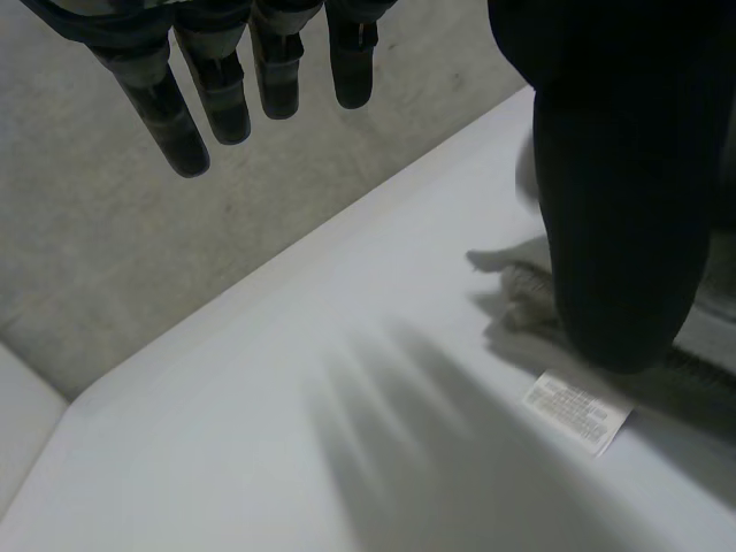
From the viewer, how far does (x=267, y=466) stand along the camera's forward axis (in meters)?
0.279

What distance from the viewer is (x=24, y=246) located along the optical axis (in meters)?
0.606

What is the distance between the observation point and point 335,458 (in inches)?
9.92

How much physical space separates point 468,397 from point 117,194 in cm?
58.6

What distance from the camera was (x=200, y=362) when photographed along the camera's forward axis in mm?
495

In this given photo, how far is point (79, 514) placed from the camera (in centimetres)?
36.0

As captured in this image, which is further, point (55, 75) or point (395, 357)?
point (55, 75)

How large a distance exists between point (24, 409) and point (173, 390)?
253 millimetres

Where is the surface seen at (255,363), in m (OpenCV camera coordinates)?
(-0.104, 0.077, 0.413)

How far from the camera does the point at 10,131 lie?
1.865ft

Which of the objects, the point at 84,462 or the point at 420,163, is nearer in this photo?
the point at 84,462

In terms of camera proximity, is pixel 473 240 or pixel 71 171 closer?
pixel 473 240

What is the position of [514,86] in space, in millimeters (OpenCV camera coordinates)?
(248, -329, 764)

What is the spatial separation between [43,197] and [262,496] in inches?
21.92

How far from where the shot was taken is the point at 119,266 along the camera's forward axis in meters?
0.647

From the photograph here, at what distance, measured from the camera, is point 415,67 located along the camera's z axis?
0.706 m

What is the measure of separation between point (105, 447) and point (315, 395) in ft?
0.895

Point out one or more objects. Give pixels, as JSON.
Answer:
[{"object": "small white label", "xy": [575, 409]}]
